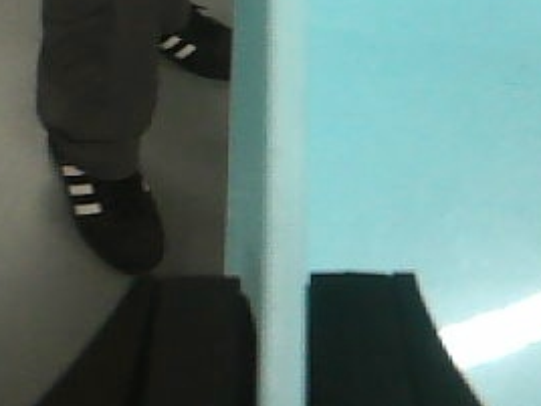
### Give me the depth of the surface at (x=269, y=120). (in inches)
5.0 inches

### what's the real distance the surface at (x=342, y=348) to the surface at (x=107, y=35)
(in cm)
105.6 centimetres

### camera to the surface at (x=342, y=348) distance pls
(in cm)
10.5 centimetres

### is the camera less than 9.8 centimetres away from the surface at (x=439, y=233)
No

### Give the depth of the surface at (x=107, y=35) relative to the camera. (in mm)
1123 millimetres

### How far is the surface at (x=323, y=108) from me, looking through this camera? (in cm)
22.2 centimetres

